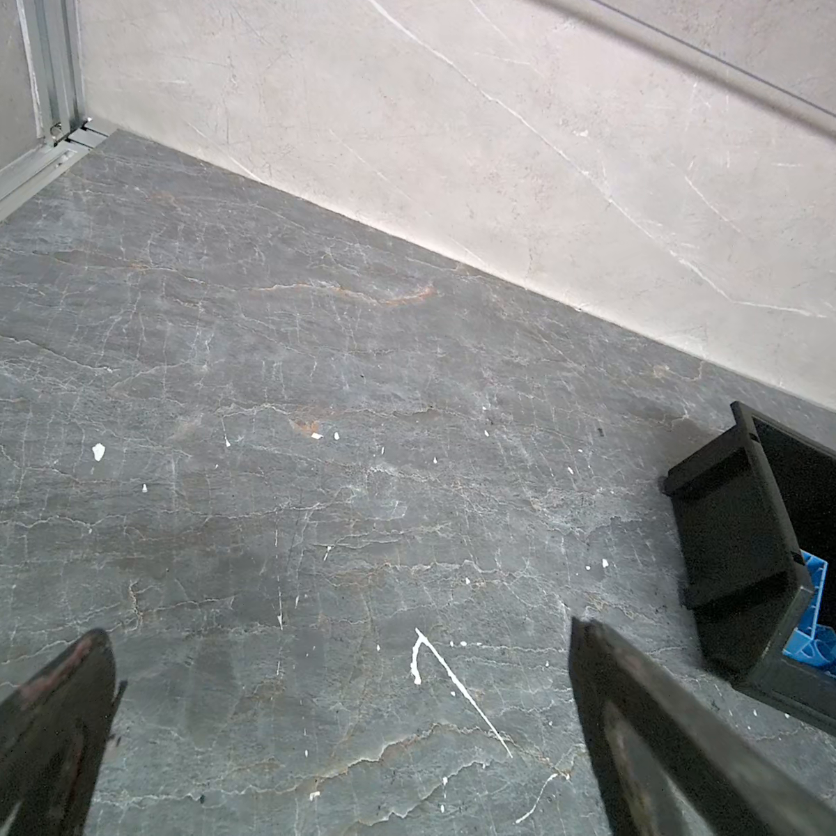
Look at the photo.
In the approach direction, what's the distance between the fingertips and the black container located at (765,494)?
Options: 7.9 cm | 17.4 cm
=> 17.4 cm
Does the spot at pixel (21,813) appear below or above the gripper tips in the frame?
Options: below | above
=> below
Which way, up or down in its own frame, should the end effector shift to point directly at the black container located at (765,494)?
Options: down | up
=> down
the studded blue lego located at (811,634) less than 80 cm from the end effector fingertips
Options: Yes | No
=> Yes
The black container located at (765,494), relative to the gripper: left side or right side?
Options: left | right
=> right
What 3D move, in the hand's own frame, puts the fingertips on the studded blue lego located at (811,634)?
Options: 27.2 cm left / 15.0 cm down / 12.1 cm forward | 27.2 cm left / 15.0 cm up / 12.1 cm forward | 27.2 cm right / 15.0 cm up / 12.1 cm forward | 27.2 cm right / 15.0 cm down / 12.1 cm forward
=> 27.2 cm right / 15.0 cm down / 12.1 cm forward
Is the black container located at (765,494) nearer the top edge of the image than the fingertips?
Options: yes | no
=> yes
